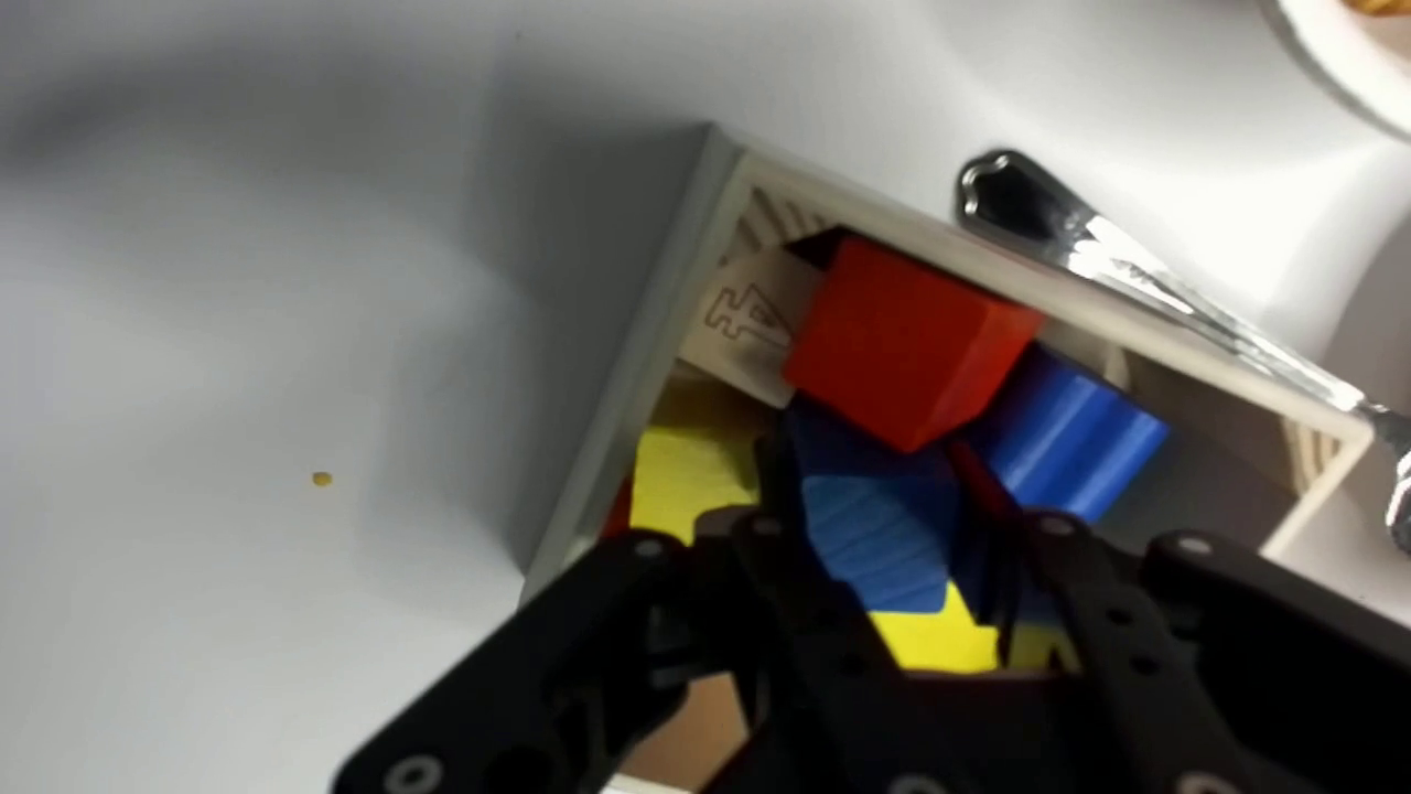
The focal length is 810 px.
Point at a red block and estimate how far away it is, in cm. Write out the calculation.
Pixel: (904, 343)
Edge pixels: (869, 435), (944, 272)
Span in the image = √((944 − 869)² + (435 − 272)²) = 179 px
Physical span ≈ 3.1 cm
Distance = focal length × physical span ÷ span in the image = 810 × 3.1 ÷ 179 = 14.0 cm
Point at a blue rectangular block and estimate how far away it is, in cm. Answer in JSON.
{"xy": [879, 540], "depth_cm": 14.9}
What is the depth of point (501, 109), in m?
0.177
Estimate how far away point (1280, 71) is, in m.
0.187
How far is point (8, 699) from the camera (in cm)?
22.7
